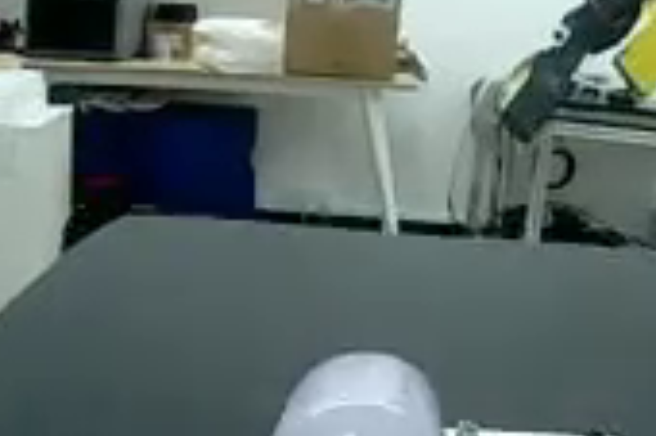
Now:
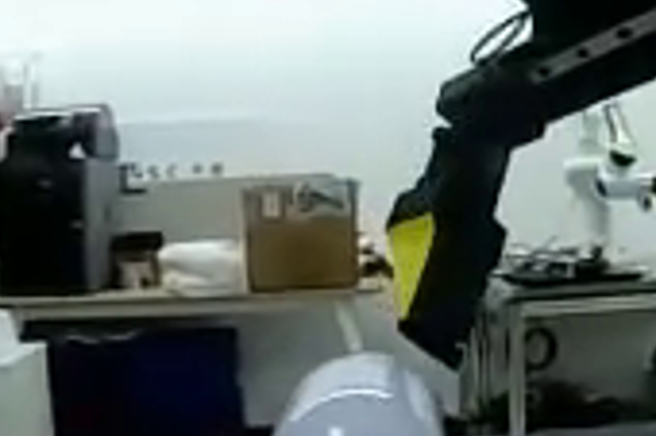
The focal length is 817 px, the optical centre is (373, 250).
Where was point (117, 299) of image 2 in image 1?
[146, 68]
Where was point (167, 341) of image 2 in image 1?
[190, 116]
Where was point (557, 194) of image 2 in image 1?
hidden
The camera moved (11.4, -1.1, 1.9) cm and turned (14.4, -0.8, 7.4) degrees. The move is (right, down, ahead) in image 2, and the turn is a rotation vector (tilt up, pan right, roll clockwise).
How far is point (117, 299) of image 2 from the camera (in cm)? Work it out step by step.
In image 1: (146, 68)
Lens distortion: too large to triangulate
Depth ≈ 255.3 cm
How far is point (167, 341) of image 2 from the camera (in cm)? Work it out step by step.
In image 1: (190, 116)
Lens distortion: small
Corrected for the turn = (190, 116) rotated by (-14.4, 0.8, -7.4) degrees = (201, 346)
Parallax in x = 201 − 167 = 34 px
Pixels from centre = 201 − 373 = -172 px
Depth = (focal length × move right − pixels from centre × move ahead) ÷ parallax = (817 × 11.4 − (-172) × 1.9) ÷ 34 = (9313.8 − (-326.8)) ÷ 34 = 9640.6 ÷ 34 = 283.5 cm
